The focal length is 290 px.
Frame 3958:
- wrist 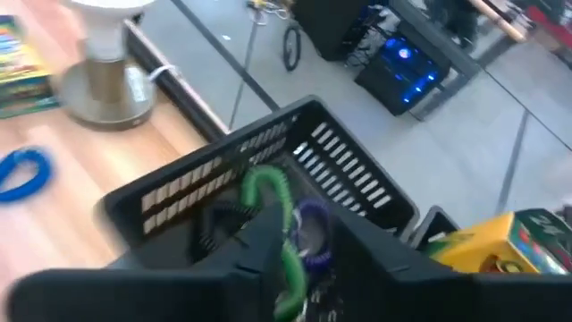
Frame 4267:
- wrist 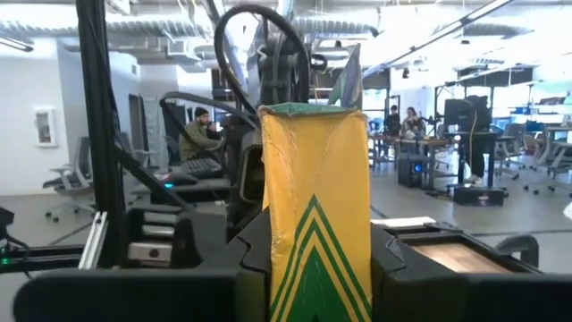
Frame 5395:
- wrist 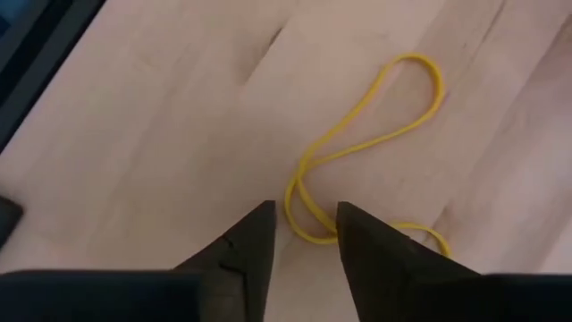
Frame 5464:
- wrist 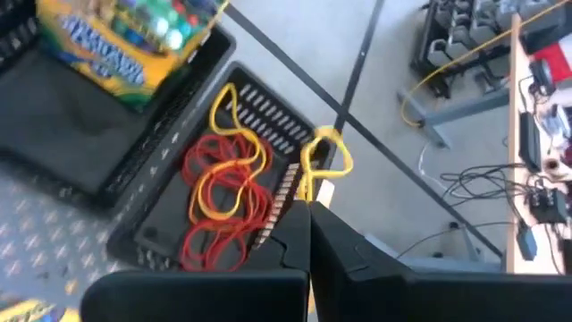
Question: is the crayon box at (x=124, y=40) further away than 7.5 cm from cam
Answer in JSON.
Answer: {"value": true}

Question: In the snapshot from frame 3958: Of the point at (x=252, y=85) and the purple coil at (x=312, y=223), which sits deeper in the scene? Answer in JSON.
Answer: {"value": "point at (x=252, y=85)"}

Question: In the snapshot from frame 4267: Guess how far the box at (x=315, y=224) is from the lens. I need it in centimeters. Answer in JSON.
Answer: {"value_cm": 6.9}

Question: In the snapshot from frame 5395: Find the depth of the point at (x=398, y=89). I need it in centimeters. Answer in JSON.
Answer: {"value_cm": 11.0}

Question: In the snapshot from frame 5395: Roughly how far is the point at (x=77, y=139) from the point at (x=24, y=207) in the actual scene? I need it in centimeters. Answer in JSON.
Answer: {"value_cm": 2.9}

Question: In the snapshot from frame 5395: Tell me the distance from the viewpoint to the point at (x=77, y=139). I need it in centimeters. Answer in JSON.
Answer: {"value_cm": 10.0}

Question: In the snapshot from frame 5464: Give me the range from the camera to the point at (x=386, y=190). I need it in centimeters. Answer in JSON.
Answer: {"value_cm": 190.4}

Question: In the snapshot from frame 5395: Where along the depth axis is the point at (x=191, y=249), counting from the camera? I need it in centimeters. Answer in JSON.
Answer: {"value_cm": 10.5}

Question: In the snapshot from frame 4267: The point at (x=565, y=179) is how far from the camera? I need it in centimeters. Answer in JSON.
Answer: {"value_cm": 422.4}

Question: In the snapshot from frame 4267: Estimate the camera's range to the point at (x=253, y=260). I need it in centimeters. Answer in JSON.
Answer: {"value_cm": 6.3}

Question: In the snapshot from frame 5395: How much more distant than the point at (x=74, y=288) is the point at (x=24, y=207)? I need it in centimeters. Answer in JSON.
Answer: {"value_cm": 6.6}

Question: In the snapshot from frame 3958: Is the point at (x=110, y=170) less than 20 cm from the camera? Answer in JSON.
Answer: {"value": false}

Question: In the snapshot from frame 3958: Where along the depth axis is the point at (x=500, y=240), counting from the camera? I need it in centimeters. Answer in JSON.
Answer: {"value_cm": 15.3}

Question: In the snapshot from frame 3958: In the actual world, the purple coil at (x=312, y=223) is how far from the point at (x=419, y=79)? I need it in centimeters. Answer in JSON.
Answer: {"value_cm": 218.0}

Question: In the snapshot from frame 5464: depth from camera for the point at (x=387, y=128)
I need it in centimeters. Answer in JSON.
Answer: {"value_cm": 205.6}

